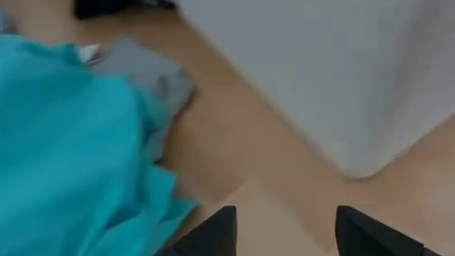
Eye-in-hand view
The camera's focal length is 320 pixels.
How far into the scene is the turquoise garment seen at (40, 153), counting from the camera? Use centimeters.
Approximately 25.8 centimeters.
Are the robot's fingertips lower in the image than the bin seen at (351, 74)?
Yes.
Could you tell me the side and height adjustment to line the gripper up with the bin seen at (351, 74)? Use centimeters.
Right 4.7 centimeters, up 3.9 centimeters.
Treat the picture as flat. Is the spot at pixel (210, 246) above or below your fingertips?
Below.
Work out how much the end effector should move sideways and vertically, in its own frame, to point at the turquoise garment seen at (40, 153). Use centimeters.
Left 18.9 centimeters, down 2.7 centimeters.
